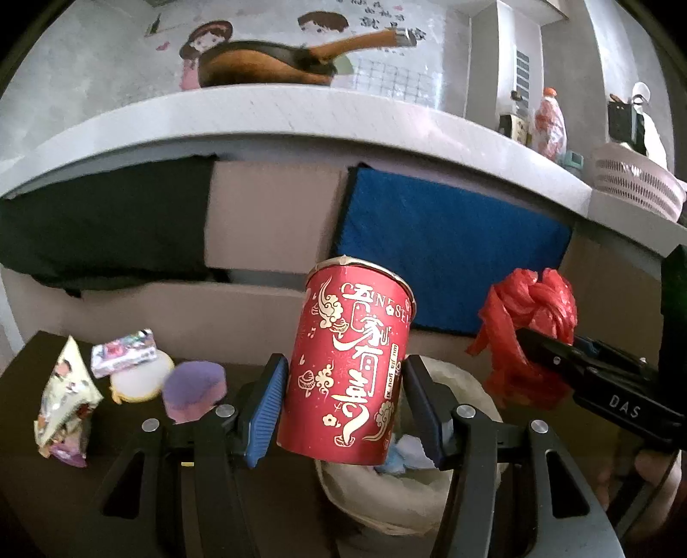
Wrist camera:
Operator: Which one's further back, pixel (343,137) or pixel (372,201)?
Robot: pixel (372,201)
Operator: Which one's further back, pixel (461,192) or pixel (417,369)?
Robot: pixel (461,192)
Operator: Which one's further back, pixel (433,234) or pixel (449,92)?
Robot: pixel (449,92)
